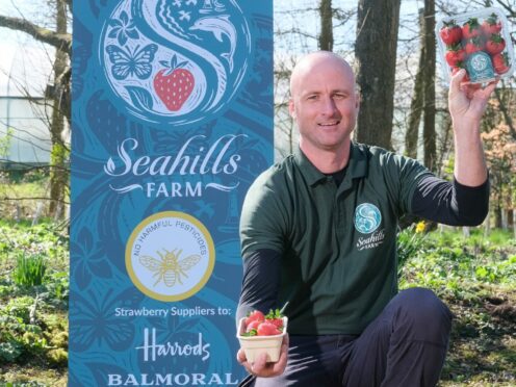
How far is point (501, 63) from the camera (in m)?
3.297
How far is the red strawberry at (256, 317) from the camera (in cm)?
307.5
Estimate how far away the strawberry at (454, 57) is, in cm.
334.8
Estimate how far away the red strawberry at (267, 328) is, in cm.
300.0
